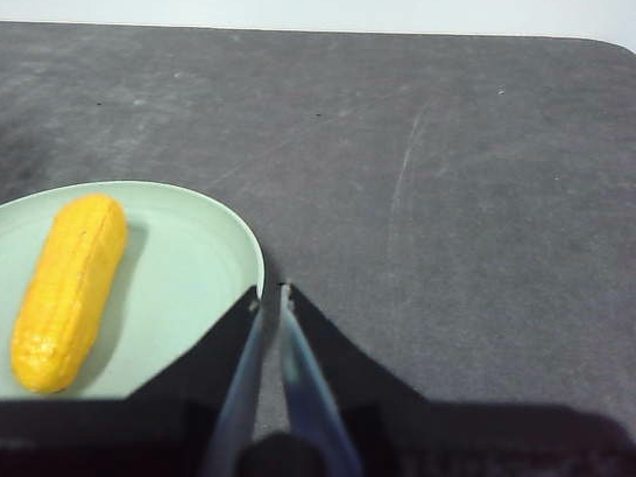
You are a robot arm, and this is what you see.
[INFO] the corn located at (57,323)_width: 4 centimeters
[INFO] foreground pick, the corn located at (57,323) vs the plate located at (191,259): the corn
